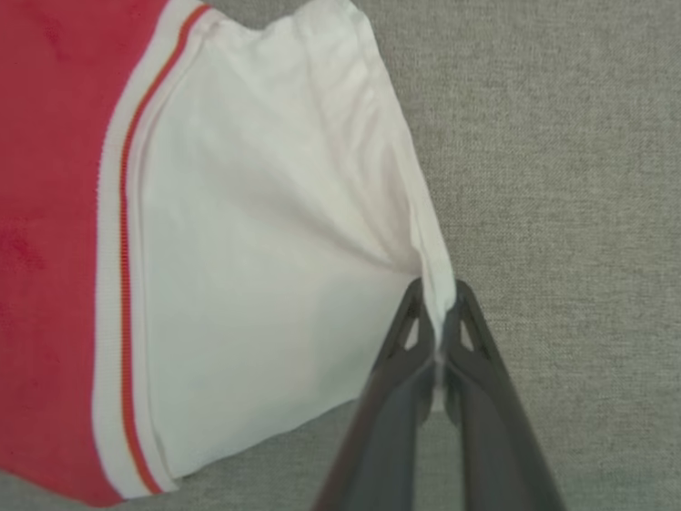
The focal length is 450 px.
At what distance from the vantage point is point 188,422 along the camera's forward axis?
0.500ft

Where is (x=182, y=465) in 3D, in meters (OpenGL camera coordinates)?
(-0.050, -0.067, -0.153)

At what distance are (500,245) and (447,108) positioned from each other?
1.95 inches

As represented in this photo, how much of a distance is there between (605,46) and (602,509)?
0.522 ft

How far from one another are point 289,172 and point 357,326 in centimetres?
5.2

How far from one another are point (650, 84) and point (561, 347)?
0.323ft

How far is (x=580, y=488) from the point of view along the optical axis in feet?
0.446

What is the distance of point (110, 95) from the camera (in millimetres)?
160

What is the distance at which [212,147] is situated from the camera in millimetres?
151

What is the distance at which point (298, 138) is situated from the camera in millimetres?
145

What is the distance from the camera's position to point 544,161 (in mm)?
142

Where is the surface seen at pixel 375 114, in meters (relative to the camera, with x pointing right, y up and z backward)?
(0.011, 0.044, -0.141)

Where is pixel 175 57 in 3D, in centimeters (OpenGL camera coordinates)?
(-5.4, 6.5, -15.7)

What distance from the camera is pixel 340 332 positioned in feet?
0.468

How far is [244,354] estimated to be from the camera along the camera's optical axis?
0.149m

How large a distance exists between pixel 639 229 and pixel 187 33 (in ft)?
0.546

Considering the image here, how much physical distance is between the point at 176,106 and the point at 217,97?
0.56 inches

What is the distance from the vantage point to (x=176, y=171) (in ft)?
0.507

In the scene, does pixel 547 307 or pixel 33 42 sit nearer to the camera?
pixel 547 307
